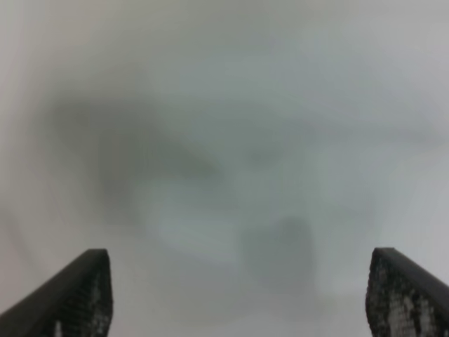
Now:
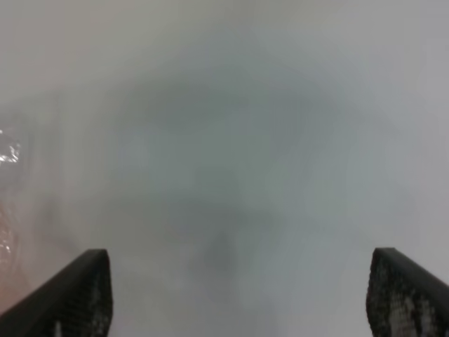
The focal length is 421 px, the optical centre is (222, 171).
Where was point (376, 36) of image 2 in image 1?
out of view
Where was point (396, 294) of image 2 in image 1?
on the gripper
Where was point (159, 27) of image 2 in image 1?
out of view
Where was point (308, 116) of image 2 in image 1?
out of view
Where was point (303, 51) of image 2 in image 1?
out of view
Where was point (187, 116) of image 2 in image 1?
out of view
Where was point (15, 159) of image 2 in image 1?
out of view
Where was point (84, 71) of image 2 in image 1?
out of view
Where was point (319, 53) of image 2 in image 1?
out of view
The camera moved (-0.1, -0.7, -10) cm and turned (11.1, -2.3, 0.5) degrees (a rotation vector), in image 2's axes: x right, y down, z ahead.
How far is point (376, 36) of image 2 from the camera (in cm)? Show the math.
Match in image 1: out of view, so can't triangulate
Depth by eye ~ 28.7 cm
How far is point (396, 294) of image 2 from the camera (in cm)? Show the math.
Match in image 1: it moves with the camera, so can't triangulate
Depth by eye ~ 10.4 cm
